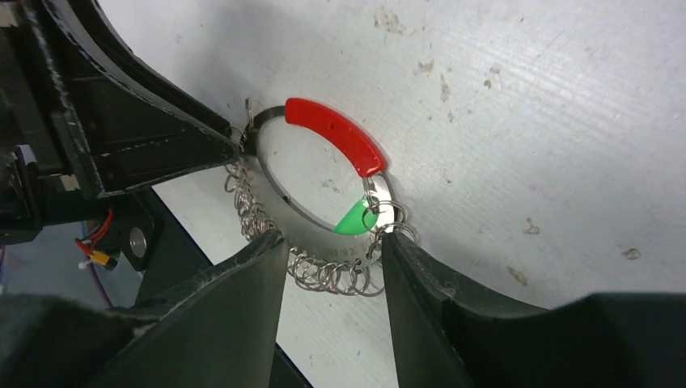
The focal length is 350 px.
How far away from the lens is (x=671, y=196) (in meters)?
0.133

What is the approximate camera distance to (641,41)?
5.29 inches

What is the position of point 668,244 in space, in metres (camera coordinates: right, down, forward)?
(0.128, 0.020, 0.135)

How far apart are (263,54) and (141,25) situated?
0.167 meters

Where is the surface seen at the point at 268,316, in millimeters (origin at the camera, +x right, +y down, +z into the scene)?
(-23, 40, 114)

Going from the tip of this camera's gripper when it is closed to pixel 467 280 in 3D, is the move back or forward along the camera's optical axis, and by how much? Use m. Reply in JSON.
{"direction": "back", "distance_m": 0.060}

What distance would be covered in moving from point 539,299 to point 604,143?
74 millimetres

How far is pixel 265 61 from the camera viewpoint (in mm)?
243

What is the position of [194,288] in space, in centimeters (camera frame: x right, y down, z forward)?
(-3.5, 2.3, 8.3)

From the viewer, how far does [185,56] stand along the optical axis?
0.292 metres

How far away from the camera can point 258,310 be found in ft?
0.327

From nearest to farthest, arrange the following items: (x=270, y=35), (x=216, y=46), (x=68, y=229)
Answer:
1. (x=270, y=35)
2. (x=216, y=46)
3. (x=68, y=229)

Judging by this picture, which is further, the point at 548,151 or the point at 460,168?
the point at 460,168

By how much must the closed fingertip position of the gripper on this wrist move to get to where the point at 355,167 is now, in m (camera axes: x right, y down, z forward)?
(0.012, -0.033, 0.056)

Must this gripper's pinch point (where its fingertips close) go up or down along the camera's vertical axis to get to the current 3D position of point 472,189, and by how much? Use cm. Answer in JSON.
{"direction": "up", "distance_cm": 2.0}

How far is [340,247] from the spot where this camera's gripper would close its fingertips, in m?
0.073

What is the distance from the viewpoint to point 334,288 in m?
0.227

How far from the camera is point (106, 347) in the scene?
4.0 centimetres

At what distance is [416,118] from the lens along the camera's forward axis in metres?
0.187

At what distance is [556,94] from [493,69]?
0.098ft

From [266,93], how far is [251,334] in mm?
189

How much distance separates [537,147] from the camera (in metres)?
0.157

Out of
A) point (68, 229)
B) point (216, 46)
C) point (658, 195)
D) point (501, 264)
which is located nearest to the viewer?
point (658, 195)

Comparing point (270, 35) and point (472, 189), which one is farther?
point (270, 35)

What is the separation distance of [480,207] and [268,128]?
0.492 ft

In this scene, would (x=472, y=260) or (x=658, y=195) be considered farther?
(x=472, y=260)
